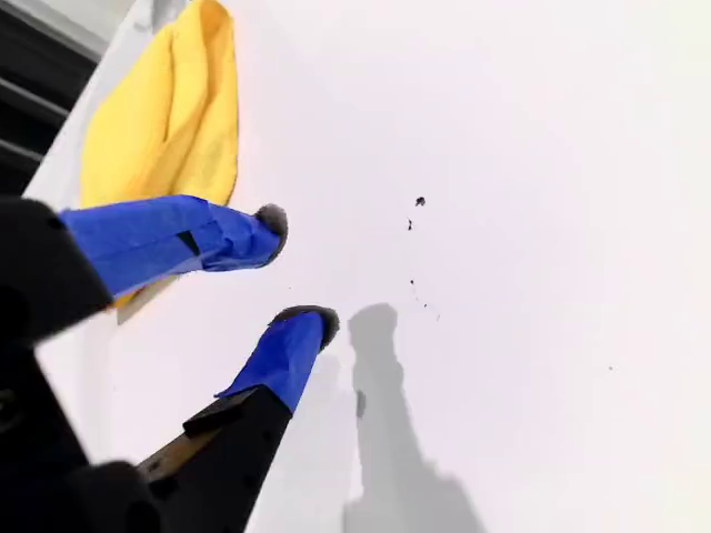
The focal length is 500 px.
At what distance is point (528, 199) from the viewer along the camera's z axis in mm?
140

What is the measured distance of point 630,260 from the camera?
0.385 ft

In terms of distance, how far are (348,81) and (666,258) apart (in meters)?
0.15

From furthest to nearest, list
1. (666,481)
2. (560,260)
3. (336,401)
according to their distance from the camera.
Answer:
(336,401) → (560,260) → (666,481)

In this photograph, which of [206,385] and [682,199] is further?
[206,385]

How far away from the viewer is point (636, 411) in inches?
4.24

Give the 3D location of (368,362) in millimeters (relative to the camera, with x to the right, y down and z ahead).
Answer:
(3, 32, 163)

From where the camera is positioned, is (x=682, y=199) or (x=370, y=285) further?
(x=370, y=285)

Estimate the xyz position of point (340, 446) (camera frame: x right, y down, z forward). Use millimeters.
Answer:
(-6, 58, 161)

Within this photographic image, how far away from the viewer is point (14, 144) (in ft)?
4.86

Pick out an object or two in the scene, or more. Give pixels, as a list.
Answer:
- towel (168,123)

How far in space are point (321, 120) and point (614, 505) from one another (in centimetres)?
17.7

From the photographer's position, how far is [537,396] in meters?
0.12

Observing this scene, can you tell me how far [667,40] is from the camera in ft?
0.41

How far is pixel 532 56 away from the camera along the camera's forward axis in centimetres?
15.1

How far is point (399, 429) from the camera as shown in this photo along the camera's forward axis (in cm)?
14.8

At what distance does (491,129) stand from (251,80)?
0.569 ft
